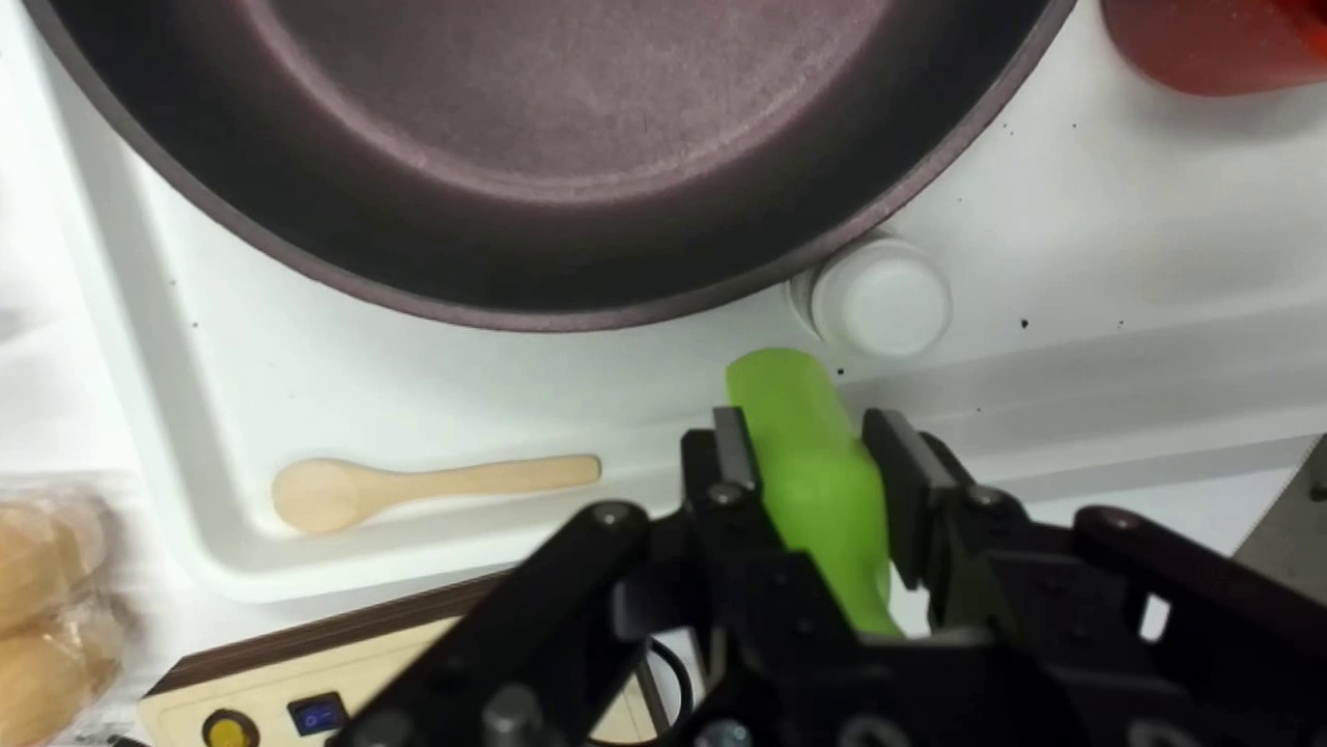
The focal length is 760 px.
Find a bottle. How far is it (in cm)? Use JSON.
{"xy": [815, 458], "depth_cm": 15.3}
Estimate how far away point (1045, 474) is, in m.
0.280
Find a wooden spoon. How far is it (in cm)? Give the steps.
Position in the image: (331, 496)
Endpoints: (271, 497), (540, 492)
Apparent span = sqrt((540 - 271)^2 + (497 - 492)^2) = 269 px
True span: about 10.7 cm
Depth = focal length * true span / apparent span = 760 * 10.7 / 269 = 30.2 cm
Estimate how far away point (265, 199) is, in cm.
23.2
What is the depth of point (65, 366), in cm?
29.9
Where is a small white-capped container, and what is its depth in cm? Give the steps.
Position in the image: (885, 300)
Endpoints: (826, 343), (935, 265)
Apparent span = sqrt((935 - 826)^2 + (343 - 265)^2) = 134 px
True span: about 3.7 cm
Depth = focal length * true span / apparent span = 760 * 3.7 / 134 = 21.0 cm
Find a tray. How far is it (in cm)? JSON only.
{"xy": [156, 435], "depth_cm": 27.6}
